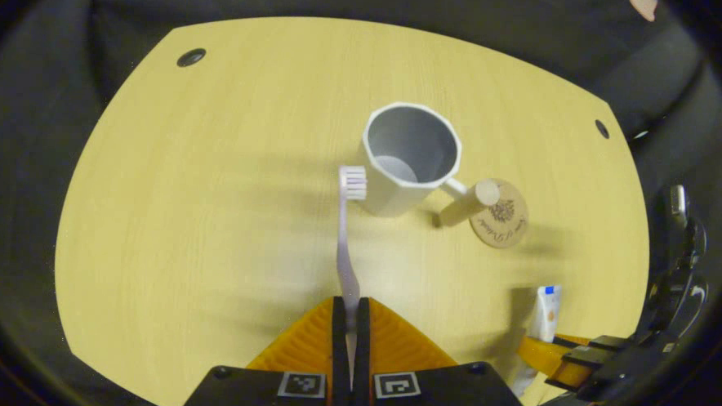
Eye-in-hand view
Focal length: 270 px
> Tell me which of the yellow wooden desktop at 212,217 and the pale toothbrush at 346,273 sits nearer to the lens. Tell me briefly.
the pale toothbrush
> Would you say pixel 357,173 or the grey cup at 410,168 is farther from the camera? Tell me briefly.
That's the grey cup at 410,168.
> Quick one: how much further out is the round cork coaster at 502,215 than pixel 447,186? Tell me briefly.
I'd say 9 cm.
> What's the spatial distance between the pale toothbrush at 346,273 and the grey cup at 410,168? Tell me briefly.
My estimate is 18 cm.
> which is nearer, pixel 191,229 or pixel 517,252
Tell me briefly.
Pixel 191,229 sits closer.
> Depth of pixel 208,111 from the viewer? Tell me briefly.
29 cm or so.
